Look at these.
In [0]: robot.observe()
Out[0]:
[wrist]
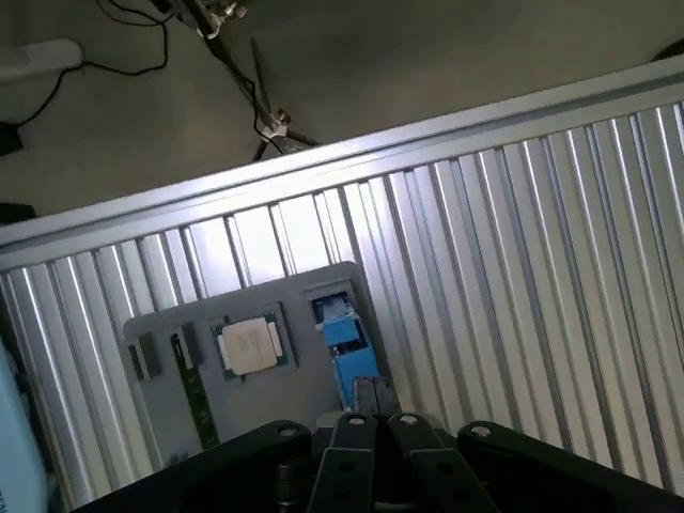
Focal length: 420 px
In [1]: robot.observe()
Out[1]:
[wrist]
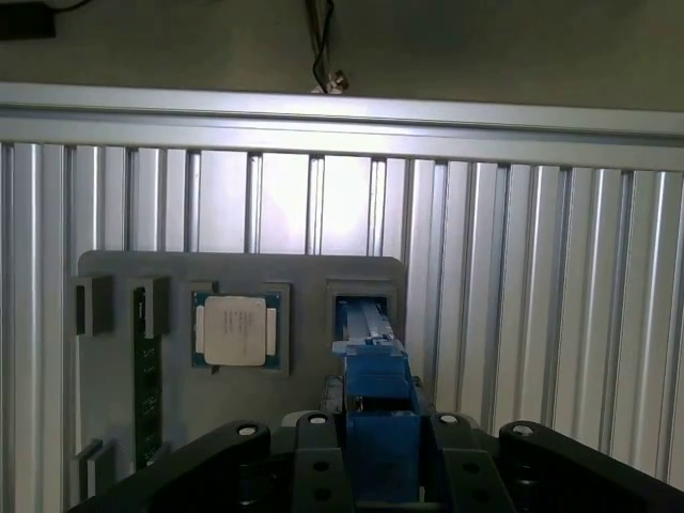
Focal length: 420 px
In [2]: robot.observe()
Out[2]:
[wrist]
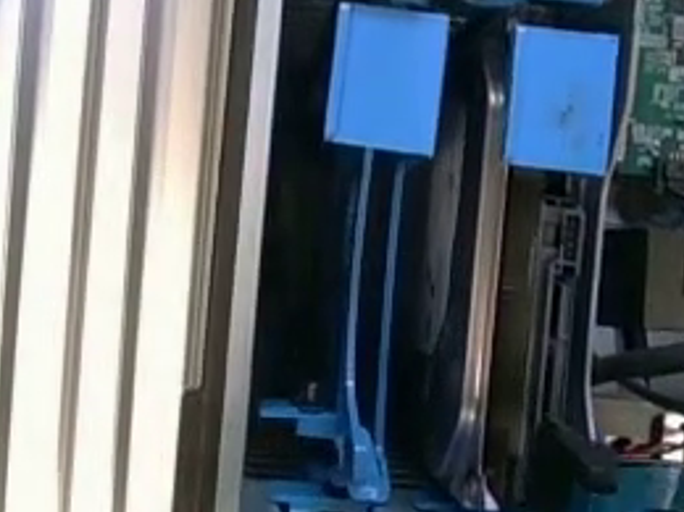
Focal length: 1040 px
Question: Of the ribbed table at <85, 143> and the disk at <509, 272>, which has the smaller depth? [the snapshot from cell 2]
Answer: disk

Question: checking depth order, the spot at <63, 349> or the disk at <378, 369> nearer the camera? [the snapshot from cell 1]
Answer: disk at <378, 369>

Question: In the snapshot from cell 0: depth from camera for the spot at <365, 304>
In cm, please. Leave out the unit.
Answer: 36

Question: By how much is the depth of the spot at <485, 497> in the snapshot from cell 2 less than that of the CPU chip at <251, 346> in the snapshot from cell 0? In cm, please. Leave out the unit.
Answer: 14

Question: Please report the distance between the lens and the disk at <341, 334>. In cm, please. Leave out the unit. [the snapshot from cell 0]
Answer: 20

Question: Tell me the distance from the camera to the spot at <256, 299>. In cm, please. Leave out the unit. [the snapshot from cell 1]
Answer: 25

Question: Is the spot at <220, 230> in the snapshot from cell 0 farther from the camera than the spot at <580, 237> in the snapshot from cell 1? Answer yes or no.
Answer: Yes.

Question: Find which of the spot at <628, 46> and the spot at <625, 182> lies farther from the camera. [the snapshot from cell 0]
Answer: spot at <628, 46>

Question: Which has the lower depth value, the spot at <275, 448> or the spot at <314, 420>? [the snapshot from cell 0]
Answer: spot at <275, 448>

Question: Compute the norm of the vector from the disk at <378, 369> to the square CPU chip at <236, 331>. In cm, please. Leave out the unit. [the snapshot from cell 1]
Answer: 15

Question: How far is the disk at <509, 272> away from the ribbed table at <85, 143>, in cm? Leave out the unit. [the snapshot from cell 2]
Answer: 19

